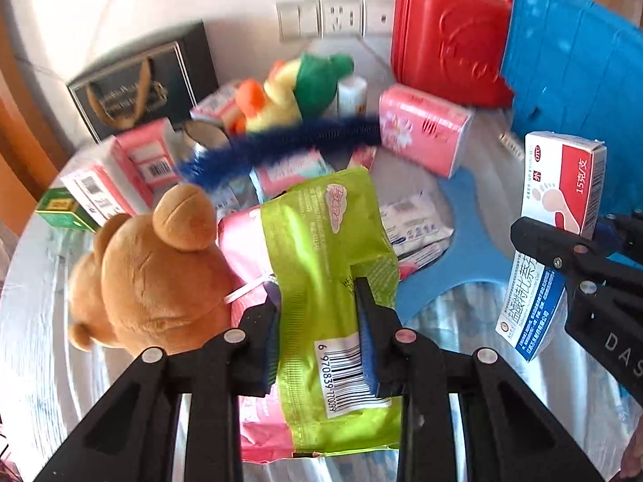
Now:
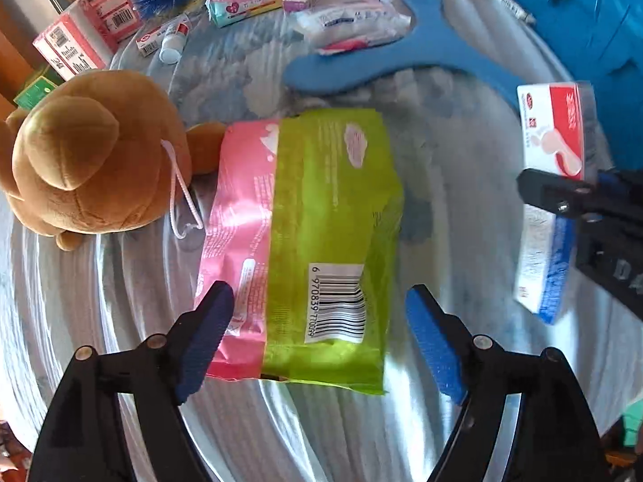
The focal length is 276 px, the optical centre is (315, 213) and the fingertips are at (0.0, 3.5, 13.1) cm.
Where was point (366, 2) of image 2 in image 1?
[414, 208]
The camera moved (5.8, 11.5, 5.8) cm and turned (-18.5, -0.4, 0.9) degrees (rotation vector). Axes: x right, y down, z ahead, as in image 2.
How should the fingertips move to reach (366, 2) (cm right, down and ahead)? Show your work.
Same point in image 1: (414, 208)
Lens distortion: too large to triangulate
Depth by eye ≈ 21.1 cm
Right of the camera ≈ 5.0 cm
Down from the camera ≈ -20.9 cm
Offset = (right, down, depth) - fingertips = (5.0, -20.9, 21.1) - (0.0, 3.5, 13.1) = (5.0, -24.4, 8.0) cm
Is that point where the fingertips would close? no
